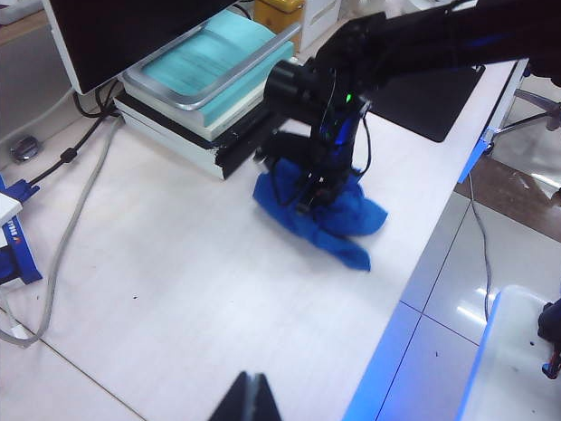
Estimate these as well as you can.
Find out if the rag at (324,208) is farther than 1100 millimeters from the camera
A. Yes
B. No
B
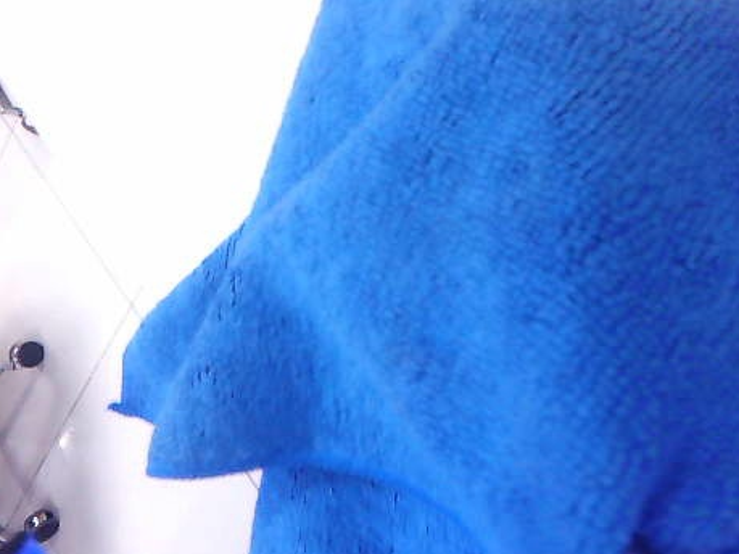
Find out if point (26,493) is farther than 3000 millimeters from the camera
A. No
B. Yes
A
